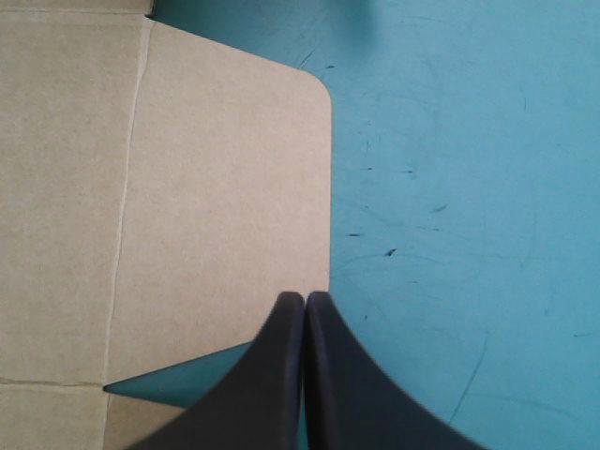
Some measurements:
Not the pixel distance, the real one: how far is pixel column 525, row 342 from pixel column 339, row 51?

Just about 0.167 m.

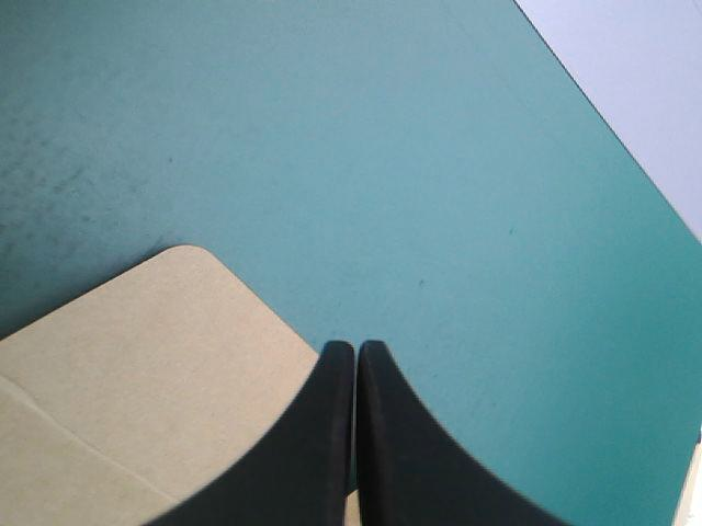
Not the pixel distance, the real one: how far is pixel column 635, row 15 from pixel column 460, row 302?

Just about 0.313 m.

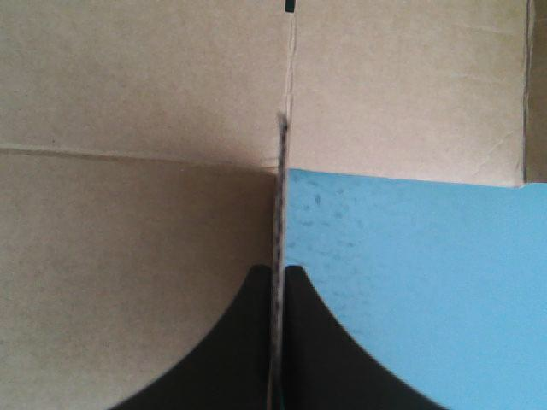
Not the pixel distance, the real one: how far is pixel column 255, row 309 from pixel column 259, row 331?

Just about 0.008 m.

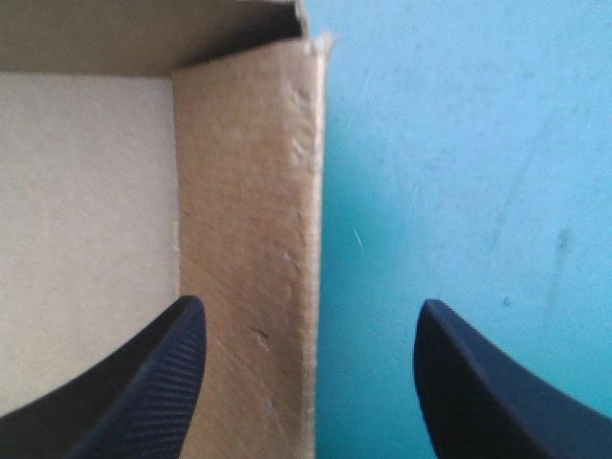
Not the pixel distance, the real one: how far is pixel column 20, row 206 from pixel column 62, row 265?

Just about 0.034 m.

